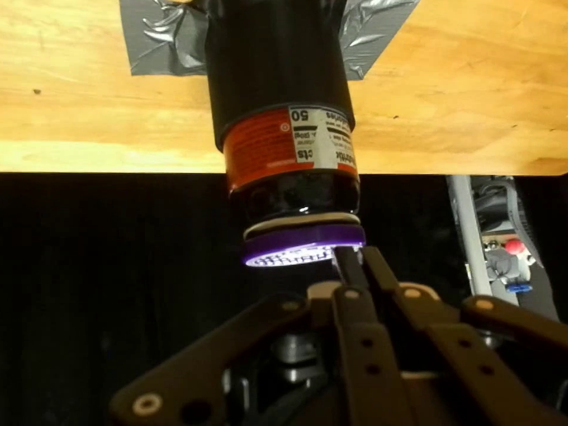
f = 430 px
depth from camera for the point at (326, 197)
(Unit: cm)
20
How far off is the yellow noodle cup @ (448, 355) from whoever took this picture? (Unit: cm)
can't see any yellow noodle cup
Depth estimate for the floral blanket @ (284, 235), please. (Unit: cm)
not visible
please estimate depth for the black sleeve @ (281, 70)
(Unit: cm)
21
